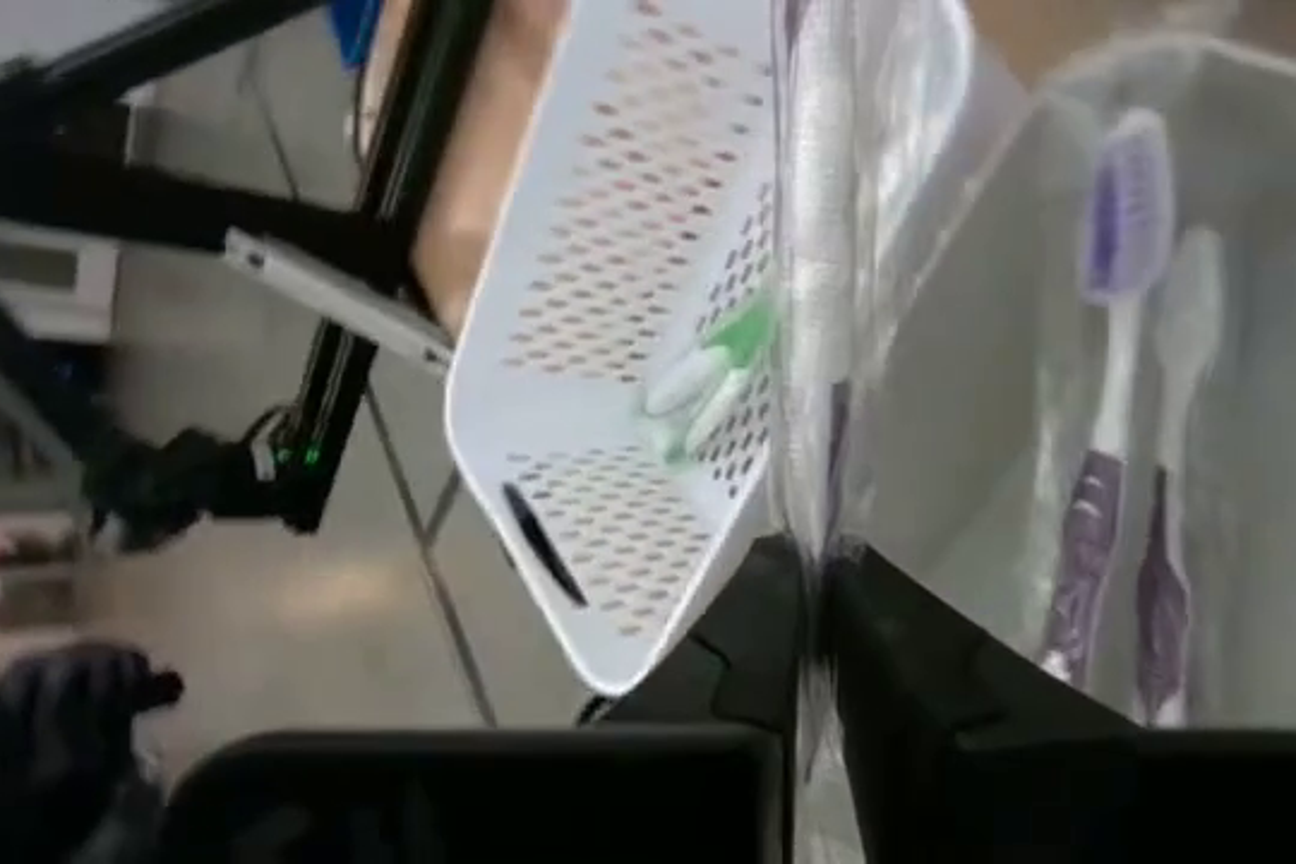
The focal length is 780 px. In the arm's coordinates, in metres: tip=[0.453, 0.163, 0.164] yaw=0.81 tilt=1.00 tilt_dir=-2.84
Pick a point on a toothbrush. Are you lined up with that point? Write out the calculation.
Toothbrush: at (1191, 296)
Spot straight below the gripper: (1204, 536)
Gap right in the picture ≈ 0.001 m
Gap up in the picture ≈ 0.057 m
Picture right, in the arm's axes = (cos(yaw), sin(yaw)) = (cos(0.81), sin(0.81)) = (0.689, 0.724)
Picture up, in the arm's axes = (-sin(yaw), cos(yaw)) = (-0.724, 0.689)
Move = gap right · picture right + gap up · picture up = 0.001 · (0.689, 0.724) + 0.057 · (-0.724, 0.689) = (-0.041, 0.040) m
Target = tip + move = (0.453, 0.163) + (-0.041, 0.040) = (0.412, 0.203) m
Distance to move = √((-0.041)² + 0.040²) = 0.057 m
Lined up (within 0.02 m)? 0.057 ≥ 0.02, so no
